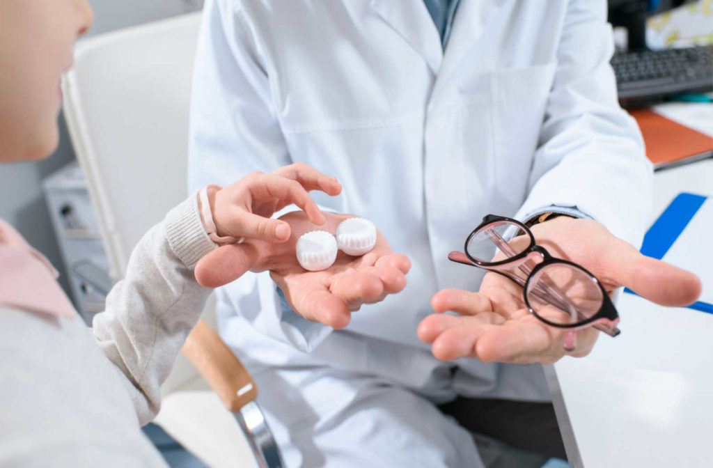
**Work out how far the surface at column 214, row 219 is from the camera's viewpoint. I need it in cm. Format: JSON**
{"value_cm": 57.9}

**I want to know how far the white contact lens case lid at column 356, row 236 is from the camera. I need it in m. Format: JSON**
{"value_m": 0.582}

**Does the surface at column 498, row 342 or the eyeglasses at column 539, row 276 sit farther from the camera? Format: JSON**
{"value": "eyeglasses at column 539, row 276"}

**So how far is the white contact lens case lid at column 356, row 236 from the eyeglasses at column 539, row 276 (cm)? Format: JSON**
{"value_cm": 13.7}

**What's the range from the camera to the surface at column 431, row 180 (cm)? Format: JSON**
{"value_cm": 73.4}

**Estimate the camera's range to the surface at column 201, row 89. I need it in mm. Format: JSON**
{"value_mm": 721}

